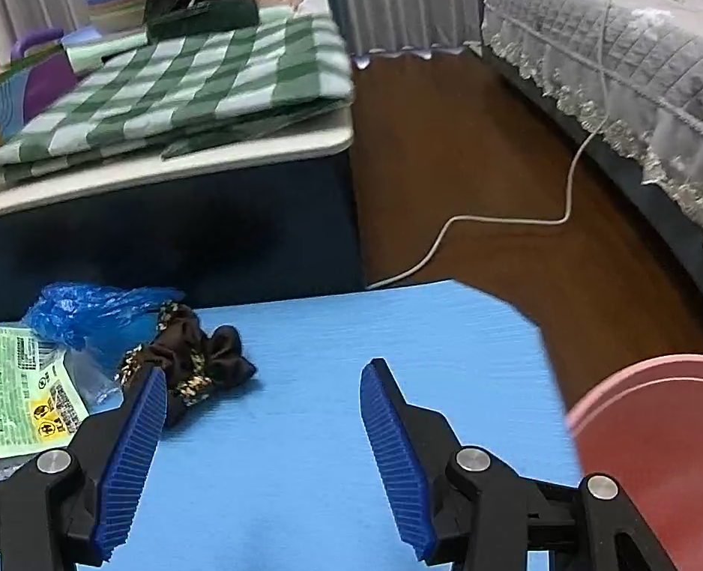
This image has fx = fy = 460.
Operator: Estimate how far from the lens the spot at pixel x=249, y=497 is. Report lengths in centimeters.
Robot: approx. 19.0 centimeters
Operator: How much larger is the depth of the spot at pixel x=542, y=53 than that of the spot at pixel x=554, y=505 (centimeters)?
Robot: approx. 89.2 centimeters
Operator: Distance of the spot at pixel x=387, y=129 from the lens (centimeters)?
Robot: approx. 123.3 centimeters
Operator: What's the distance to the spot at pixel x=285, y=340 from the camera position (centimeters)?
Robot: approx. 25.9 centimeters
Operator: Estimate depth: the spot at pixel x=264, y=155. Report lengths in centimeters.
Robot: approx. 22.2 centimeters
Operator: Report the depth value at the spot at pixel x=237, y=127. Report lengths in centimeters.
Robot: approx. 22.9 centimeters
